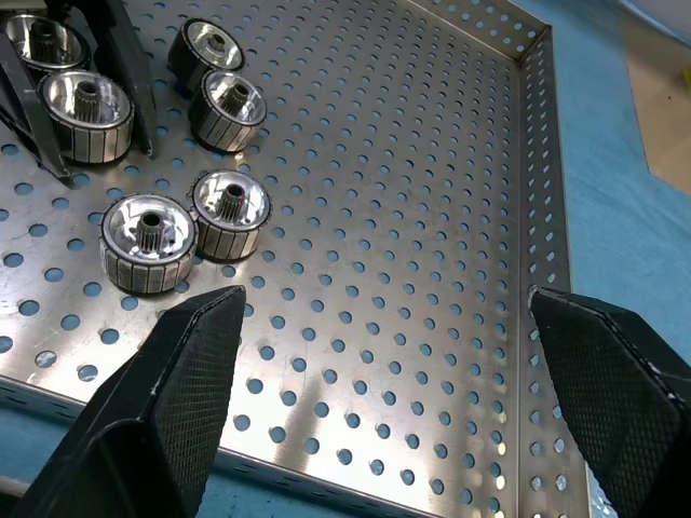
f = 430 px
point column 561, row 226 camera range: 25.5 cm
point column 200, row 227 camera depth: 17.8 cm
more distant of point column 52, row 362 / point column 596, row 80: Point column 596, row 80
